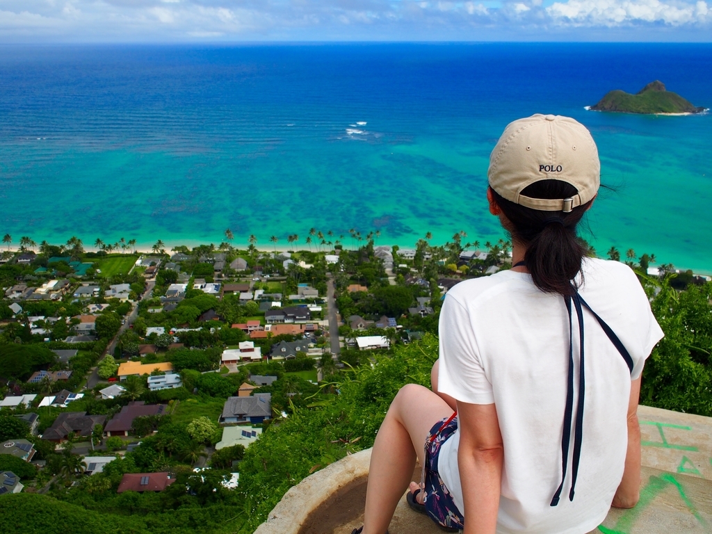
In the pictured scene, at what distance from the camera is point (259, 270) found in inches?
900

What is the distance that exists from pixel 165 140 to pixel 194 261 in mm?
23765

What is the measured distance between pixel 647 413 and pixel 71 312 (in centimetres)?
1950

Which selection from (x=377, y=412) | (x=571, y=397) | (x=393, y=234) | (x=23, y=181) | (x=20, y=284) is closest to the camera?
(x=571, y=397)

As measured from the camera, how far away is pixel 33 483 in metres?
11.6

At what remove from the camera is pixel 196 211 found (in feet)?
94.7

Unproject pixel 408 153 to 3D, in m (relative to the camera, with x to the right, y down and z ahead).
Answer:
(3.38, -7.32, 38.50)

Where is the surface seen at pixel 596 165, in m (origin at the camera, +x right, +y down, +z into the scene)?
(0.50, -0.21, 1.25)

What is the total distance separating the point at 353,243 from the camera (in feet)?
83.1

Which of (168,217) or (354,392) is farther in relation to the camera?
(168,217)

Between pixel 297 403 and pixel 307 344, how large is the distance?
9.92 meters

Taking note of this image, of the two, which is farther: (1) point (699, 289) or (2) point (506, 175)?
(1) point (699, 289)

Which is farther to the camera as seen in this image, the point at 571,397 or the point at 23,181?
the point at 23,181

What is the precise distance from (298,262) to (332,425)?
1950 cm

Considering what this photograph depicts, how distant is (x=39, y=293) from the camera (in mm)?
20719

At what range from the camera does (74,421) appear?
1357 centimetres

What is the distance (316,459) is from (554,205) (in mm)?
2486

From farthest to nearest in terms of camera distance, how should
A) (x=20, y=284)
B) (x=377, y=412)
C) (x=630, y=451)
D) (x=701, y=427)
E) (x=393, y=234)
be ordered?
(x=393, y=234) > (x=20, y=284) > (x=377, y=412) > (x=701, y=427) > (x=630, y=451)

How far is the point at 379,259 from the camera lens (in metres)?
22.6

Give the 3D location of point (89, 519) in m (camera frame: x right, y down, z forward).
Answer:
(-3.95, 3.74, 8.85)

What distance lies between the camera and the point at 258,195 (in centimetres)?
3086

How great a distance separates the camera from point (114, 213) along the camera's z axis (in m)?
29.0

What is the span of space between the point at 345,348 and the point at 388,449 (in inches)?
606
